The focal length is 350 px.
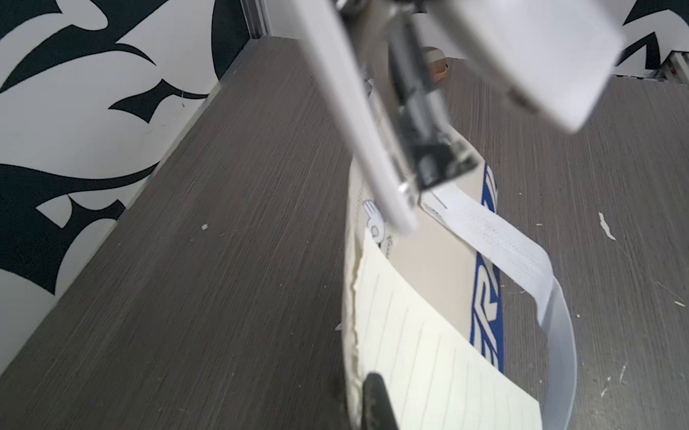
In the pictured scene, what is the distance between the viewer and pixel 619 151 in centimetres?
44.7

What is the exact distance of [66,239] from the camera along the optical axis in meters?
0.388

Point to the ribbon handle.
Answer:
(514,256)

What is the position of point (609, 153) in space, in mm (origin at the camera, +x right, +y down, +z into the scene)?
(346, -76, 445)

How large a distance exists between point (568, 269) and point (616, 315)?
0.054m

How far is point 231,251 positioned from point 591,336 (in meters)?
0.369

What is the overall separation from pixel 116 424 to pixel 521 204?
45.4cm

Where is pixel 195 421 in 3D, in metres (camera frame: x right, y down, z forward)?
(-0.126, 0.163, 0.304)

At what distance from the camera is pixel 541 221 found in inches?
15.51

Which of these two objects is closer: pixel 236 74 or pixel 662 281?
pixel 662 281

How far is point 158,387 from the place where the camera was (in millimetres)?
322

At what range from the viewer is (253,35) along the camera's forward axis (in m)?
0.663

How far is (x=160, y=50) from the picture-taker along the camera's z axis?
47.1 centimetres

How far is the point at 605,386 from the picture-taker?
30.0cm

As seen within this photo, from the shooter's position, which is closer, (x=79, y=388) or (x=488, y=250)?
(x=488, y=250)

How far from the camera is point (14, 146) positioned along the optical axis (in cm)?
32.8

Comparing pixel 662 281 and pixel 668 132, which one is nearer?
pixel 662 281

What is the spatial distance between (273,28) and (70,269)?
1.676 ft
